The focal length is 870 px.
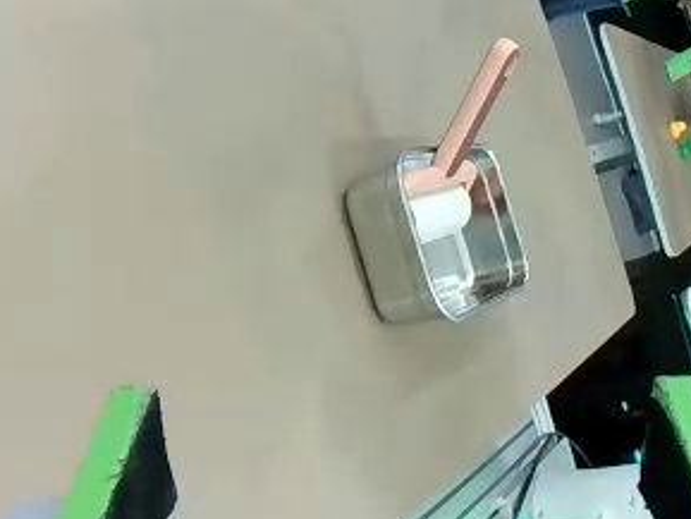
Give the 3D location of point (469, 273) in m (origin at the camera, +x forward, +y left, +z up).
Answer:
(0.745, -0.107, -0.013)

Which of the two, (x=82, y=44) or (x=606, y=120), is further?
(x=606, y=120)

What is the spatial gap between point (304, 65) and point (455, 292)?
0.223 meters

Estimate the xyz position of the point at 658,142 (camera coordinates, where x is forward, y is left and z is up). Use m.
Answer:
(2.138, -0.812, 0.294)

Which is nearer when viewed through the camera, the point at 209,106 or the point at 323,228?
the point at 209,106

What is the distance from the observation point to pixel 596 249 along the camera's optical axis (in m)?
1.083

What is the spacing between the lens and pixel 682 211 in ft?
7.097

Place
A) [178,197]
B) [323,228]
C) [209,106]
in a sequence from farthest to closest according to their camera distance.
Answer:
[323,228]
[209,106]
[178,197]

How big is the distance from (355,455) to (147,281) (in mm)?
192

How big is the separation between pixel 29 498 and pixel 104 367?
0.259 feet

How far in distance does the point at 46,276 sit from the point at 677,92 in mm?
2493

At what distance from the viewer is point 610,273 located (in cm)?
111.8

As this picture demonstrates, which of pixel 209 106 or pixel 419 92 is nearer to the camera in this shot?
pixel 209 106

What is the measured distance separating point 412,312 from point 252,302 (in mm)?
139

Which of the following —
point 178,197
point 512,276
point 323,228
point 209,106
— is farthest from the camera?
point 512,276

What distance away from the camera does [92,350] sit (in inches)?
16.10

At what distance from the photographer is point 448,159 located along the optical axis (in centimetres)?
63.7

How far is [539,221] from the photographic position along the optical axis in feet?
3.084

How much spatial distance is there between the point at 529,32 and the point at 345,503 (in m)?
0.772

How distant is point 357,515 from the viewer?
0.545 m

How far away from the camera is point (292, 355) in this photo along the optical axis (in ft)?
1.755

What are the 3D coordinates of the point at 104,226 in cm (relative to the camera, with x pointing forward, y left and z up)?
(43.5, 12.4, 1.6)

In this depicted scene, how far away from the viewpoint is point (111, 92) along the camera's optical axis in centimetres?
45.9
